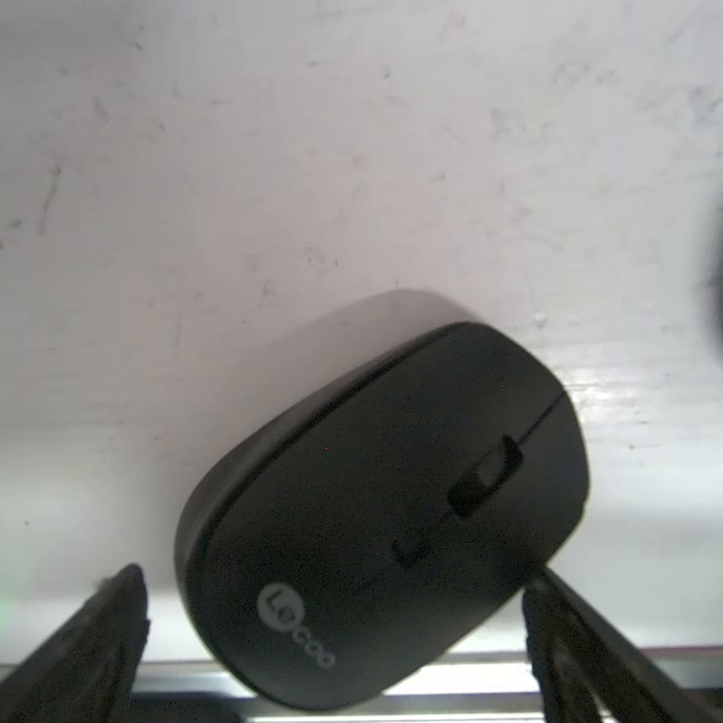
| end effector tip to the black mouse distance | 2.7 cm |
